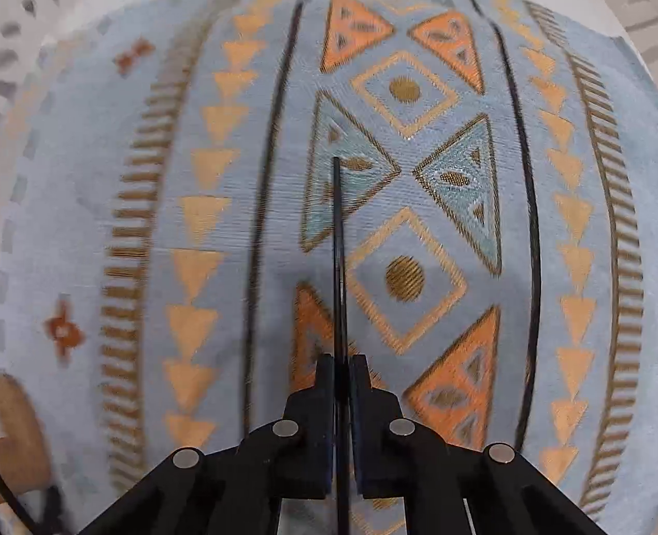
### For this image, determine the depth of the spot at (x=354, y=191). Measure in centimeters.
15.3 cm.

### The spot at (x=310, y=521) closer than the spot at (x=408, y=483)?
No.

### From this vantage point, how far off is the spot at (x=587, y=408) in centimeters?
12.5 cm.

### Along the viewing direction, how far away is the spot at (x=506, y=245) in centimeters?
14.4 cm.

